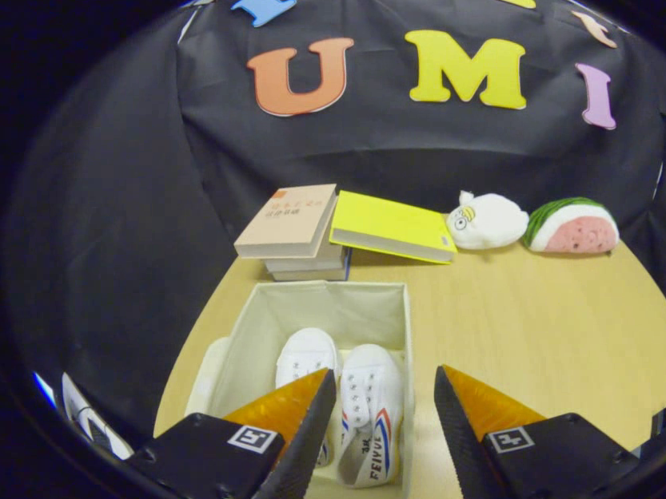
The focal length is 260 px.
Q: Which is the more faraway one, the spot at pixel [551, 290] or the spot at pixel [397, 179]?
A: the spot at pixel [397, 179]
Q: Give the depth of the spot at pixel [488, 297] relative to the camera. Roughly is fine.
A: 404 mm
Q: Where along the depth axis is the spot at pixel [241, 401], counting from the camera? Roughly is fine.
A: 223 mm
